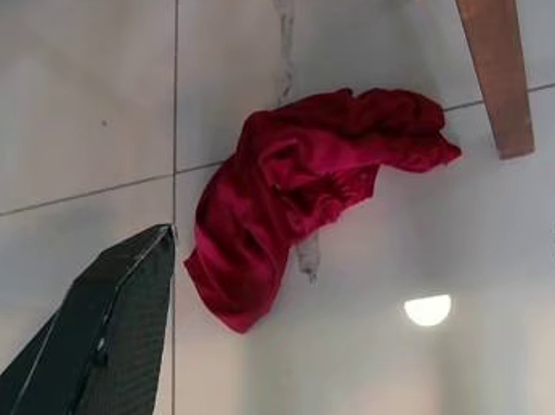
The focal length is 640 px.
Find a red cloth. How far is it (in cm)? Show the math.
Pixel: (307, 159)
Opposite edges: (189, 271), (408, 91)
Span in the image = sqrt((408 - 189)**2 + (271 - 91)**2) = 283 px
Physical span ~ 37.9 cm
Distance from the camera = focal length * physical span / span in the image = 640 * 37.9 / 283 = 85.7 cm
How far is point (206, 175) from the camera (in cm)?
93.3
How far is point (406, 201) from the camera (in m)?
0.809
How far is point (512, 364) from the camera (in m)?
0.690
